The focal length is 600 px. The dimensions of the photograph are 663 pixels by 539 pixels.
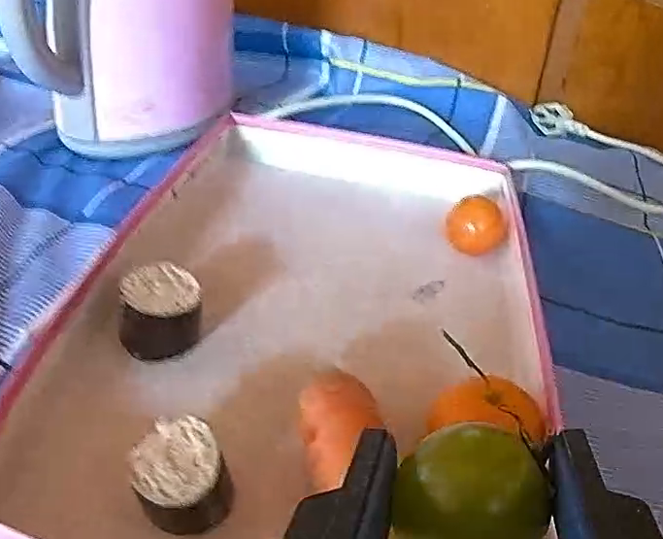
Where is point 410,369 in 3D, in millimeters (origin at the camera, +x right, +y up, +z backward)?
(33, -43, -251)

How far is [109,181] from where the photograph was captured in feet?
1.208

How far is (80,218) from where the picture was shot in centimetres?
33.3

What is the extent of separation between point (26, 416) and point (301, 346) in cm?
12.0

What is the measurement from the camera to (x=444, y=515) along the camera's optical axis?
9.8cm

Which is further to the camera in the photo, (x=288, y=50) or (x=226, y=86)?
(x=288, y=50)

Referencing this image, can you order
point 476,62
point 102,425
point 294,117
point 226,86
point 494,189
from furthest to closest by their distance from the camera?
1. point 476,62
2. point 294,117
3. point 226,86
4. point 494,189
5. point 102,425

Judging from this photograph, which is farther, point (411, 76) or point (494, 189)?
point (411, 76)

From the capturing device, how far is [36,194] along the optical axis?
355mm

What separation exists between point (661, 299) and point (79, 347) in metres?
0.308

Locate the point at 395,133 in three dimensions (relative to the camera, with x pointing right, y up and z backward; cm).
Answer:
(4.8, 10.6, -45.7)

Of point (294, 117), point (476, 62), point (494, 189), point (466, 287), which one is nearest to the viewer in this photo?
point (466, 287)

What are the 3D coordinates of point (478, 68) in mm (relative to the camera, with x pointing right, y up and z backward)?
(130, 188, -520)

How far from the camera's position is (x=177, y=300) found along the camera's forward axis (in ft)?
0.766

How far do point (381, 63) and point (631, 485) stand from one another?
0.429 meters

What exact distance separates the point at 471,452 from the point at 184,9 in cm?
35.5

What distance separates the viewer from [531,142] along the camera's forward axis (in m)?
0.469

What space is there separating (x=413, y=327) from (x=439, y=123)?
0.855 ft

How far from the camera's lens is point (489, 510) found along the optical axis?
9.6 cm

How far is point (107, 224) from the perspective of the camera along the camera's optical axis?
32.7cm

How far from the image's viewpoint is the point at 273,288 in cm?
28.7

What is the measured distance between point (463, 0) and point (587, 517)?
50.6 cm
